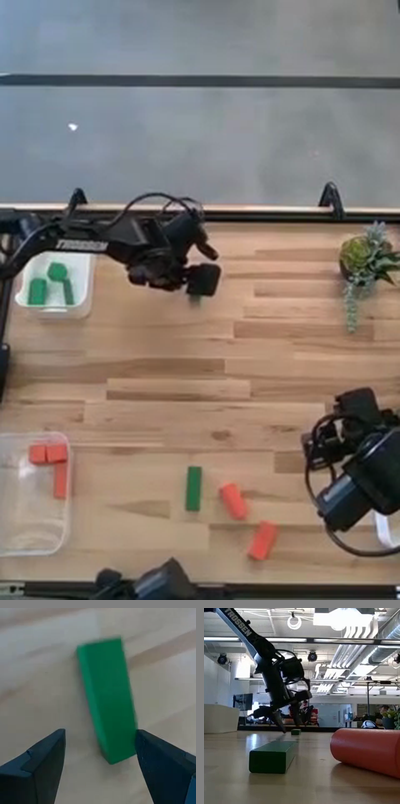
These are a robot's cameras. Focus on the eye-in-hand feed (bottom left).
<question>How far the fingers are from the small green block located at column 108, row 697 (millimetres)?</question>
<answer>Around 25mm, I'd say.</answer>
